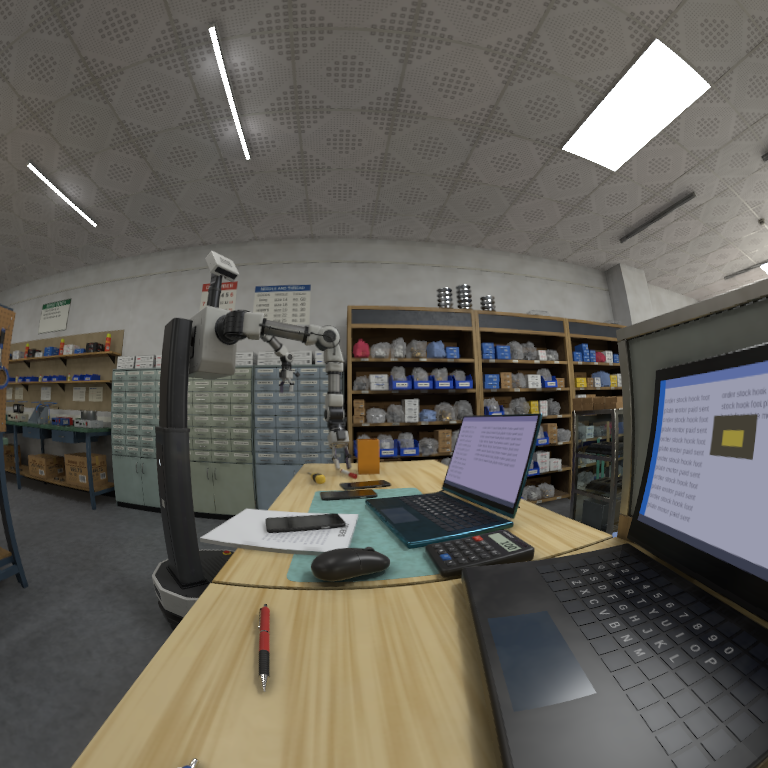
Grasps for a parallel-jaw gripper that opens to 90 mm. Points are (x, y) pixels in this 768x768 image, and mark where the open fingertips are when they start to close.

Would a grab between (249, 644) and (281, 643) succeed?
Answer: Yes

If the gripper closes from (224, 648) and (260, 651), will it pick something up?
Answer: No

